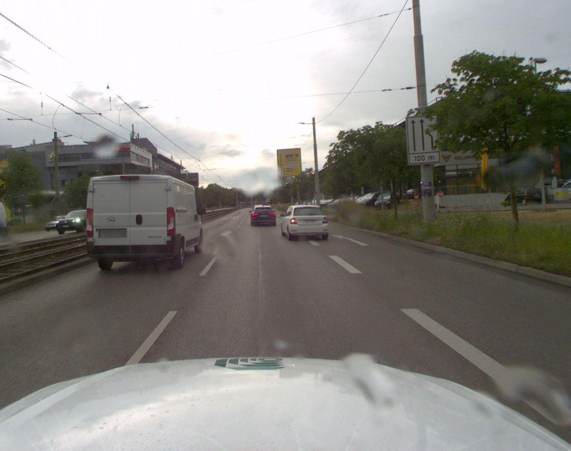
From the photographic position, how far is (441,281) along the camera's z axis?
8097mm

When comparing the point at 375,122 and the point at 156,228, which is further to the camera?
the point at 375,122

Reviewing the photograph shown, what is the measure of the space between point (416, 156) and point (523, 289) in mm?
10957

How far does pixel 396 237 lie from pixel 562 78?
7477 millimetres

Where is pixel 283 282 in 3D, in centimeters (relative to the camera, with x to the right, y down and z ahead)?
(-8, 106, 807)

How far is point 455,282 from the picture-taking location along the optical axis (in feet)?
26.3

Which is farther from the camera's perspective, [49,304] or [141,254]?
[141,254]

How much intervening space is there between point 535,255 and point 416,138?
9182mm

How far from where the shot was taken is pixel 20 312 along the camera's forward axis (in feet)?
19.1

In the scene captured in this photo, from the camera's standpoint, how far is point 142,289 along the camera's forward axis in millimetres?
7346

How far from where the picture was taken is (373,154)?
2095 centimetres

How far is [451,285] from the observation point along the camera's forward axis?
7.68 meters

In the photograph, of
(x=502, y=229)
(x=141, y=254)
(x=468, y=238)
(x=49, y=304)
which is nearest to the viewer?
(x=49, y=304)

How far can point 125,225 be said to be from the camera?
27.4 feet

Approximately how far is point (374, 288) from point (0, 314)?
5.94 meters

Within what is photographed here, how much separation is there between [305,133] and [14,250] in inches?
1738

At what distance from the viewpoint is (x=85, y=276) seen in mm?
8660

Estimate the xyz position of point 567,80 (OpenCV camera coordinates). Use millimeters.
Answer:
(7129, -3693, 11239)

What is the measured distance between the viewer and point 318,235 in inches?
650

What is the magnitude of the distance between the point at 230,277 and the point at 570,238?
7227 millimetres

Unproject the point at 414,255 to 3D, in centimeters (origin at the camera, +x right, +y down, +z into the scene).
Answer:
(344, 79, 1187)

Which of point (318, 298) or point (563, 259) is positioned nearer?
point (318, 298)

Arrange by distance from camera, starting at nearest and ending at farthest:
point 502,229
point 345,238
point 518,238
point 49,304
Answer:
point 49,304
point 518,238
point 502,229
point 345,238
